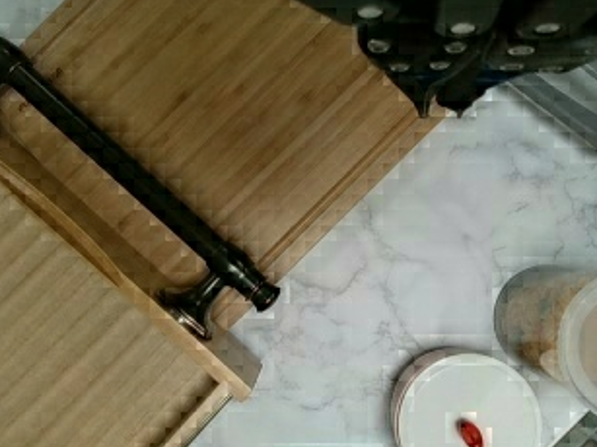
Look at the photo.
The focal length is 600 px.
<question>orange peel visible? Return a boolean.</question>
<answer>False</answer>
<question>Estimate depth: pixel (90, 30).</question>
<answer>526 millimetres</answer>
<question>Locate the handle with one point. Not visible? Then just say 'unknown'.</question>
<answer>(109, 168)</answer>
<question>So how far away from us is the cutting board at pixel (232, 117) in this picture? Not visible? Then just say 'unknown'.</question>
<answer>524 millimetres</answer>
<question>between pixel (0, 30) and the red knob which is further from camera
Not visible? Then just say 'unknown'.</question>
<answer>Pixel (0, 30)</answer>
<question>For this image, determine the depth of pixel (386, 154).</question>
<answer>522 millimetres</answer>
